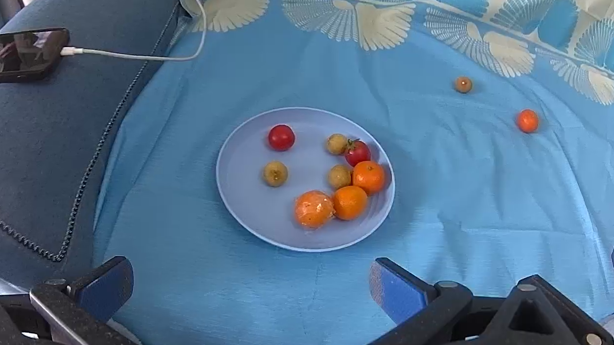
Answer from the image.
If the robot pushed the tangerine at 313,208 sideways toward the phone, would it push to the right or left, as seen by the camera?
left
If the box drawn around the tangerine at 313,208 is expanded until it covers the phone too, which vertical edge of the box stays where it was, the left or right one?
right
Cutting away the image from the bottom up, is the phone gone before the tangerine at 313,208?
no
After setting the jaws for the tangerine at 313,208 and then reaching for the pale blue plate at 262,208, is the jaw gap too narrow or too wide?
too narrow
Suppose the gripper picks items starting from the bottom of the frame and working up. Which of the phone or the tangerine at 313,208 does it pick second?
the phone
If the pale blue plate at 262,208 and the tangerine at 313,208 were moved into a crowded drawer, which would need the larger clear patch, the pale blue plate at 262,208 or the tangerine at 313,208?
the pale blue plate
